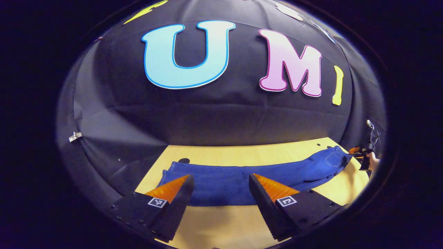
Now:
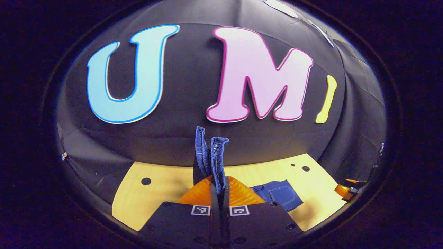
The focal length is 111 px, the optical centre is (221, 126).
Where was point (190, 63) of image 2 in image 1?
[247, 49]
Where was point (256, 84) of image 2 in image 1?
[289, 66]
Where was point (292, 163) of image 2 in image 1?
[317, 143]
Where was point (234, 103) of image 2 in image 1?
[277, 77]
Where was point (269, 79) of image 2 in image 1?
[296, 64]
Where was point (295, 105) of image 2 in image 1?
[315, 86]
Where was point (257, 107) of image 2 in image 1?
[291, 82]
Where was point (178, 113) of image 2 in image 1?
[238, 81]
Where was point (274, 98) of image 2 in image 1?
[301, 77]
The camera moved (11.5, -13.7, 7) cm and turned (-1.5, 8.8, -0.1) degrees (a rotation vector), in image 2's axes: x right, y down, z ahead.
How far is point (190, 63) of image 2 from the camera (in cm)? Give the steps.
In image 1: (247, 49)
Lens distortion: too large to triangulate
Estimated depth ≈ 20.3 cm
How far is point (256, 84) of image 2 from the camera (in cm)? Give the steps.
In image 1: (289, 66)
Lens distortion: too large to triangulate
Estimated depth ≈ 25.2 cm
